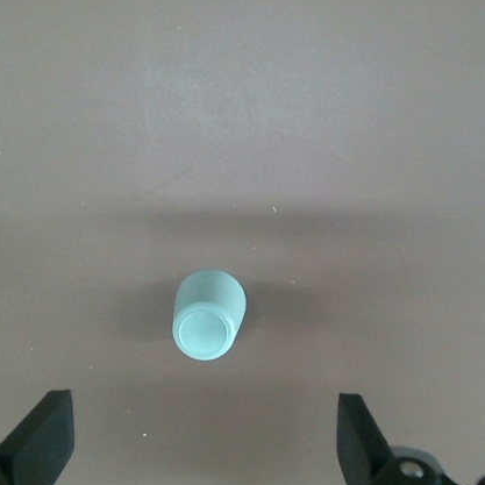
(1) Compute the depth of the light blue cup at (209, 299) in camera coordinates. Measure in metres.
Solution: ~0.414 m
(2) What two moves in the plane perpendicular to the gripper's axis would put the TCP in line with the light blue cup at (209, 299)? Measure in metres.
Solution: 0.015 m left; 0.024 m down
